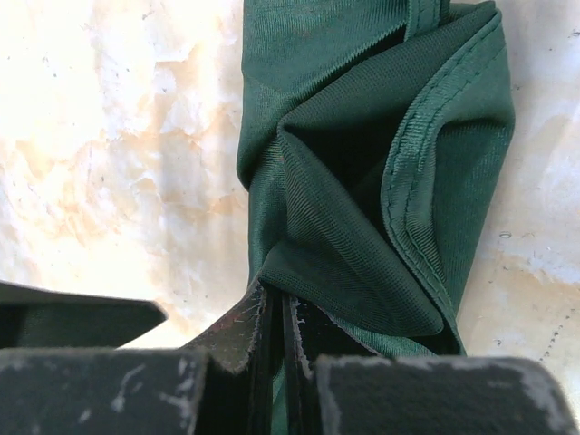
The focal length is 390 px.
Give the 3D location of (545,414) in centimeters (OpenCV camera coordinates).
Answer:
(2.0, 1.6, 3.0)

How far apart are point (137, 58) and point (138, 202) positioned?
2.72 inches

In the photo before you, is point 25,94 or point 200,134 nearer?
point 200,134

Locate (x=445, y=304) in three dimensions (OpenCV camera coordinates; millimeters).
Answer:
(45, 25, 112)

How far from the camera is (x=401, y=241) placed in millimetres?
106

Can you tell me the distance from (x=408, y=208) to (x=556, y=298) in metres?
0.048

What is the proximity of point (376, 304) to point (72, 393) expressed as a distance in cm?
9.0

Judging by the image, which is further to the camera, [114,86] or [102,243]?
[102,243]

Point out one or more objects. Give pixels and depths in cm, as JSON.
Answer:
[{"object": "cloth", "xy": [378, 181], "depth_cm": 11.5}]

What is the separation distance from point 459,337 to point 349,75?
0.278ft

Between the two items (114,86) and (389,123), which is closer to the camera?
(389,123)

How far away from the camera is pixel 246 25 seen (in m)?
0.124

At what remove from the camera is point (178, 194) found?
179 millimetres

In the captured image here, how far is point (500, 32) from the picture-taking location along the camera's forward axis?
0.090m

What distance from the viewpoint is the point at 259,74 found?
125 millimetres

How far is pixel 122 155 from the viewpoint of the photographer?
191 millimetres

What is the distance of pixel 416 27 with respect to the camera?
0.100 metres

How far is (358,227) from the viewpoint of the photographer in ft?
0.356
